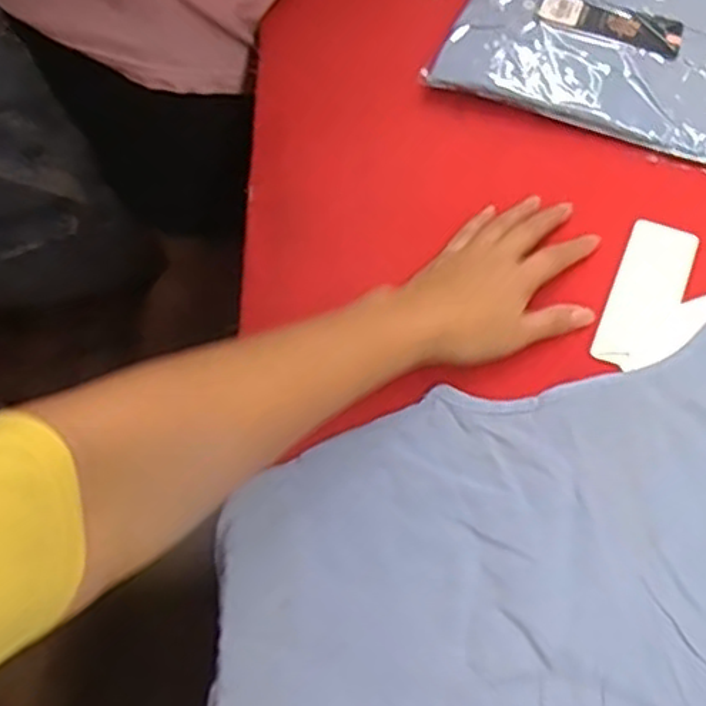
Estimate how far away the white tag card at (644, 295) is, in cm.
57.3
